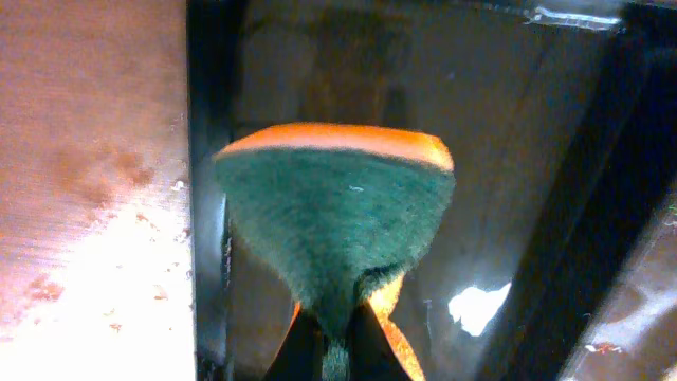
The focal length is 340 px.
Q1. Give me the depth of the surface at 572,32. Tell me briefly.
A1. In this image, the depth of the surface at 572,32 is roughly 14.4 centimeters.

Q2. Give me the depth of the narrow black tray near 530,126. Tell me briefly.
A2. In this image, the depth of the narrow black tray near 530,126 is roughly 16.0 centimeters.

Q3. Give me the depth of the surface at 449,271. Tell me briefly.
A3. In this image, the depth of the surface at 449,271 is roughly 19.4 centimeters.

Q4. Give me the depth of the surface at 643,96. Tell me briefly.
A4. In this image, the depth of the surface at 643,96 is roughly 15.0 centimeters.

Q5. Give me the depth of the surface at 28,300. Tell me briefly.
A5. In this image, the depth of the surface at 28,300 is roughly 21.4 centimeters.

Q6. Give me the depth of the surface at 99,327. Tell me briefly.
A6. In this image, the depth of the surface at 99,327 is roughly 22.1 centimeters.

